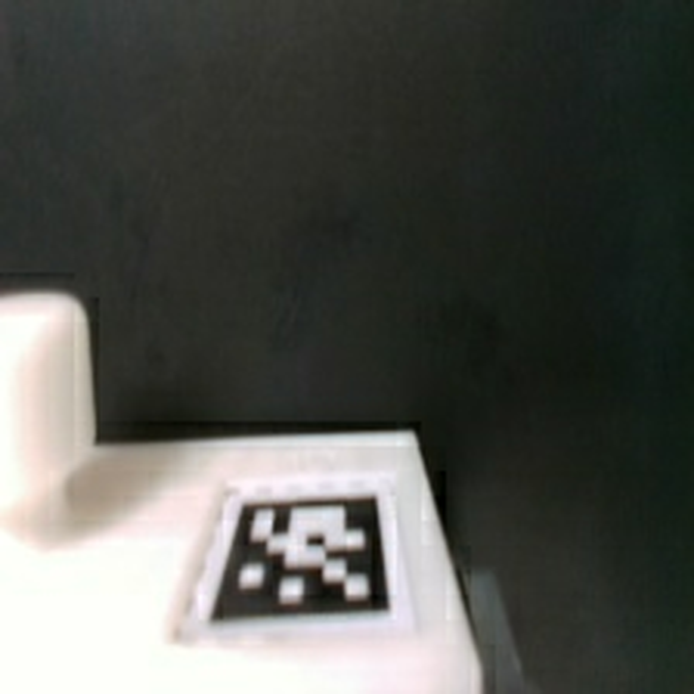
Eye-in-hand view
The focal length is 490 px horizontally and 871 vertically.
### Depth estimate for the spot at column 103, row 202, please.
1. 0.045 m
2. 0.024 m
3. 0.086 m
3

### Distance of the spot at column 645, row 407 from the lens?
1. 0.053 m
2. 0.092 m
2

### What distance is there between the spot at column 103, row 202 and the spot at column 106, row 413?
1. 0.022 m
2. 0.043 m
1

